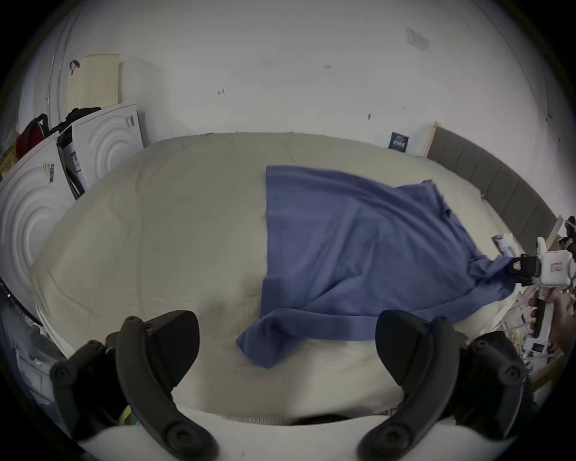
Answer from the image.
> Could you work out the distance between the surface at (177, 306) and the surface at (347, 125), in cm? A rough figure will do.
About 127cm
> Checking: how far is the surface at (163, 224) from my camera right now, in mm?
About 270mm
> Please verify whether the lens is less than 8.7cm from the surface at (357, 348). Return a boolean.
False
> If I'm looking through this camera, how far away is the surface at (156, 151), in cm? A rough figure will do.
About 62cm
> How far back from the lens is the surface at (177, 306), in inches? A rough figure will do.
About 7in
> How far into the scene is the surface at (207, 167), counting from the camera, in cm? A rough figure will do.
About 45cm
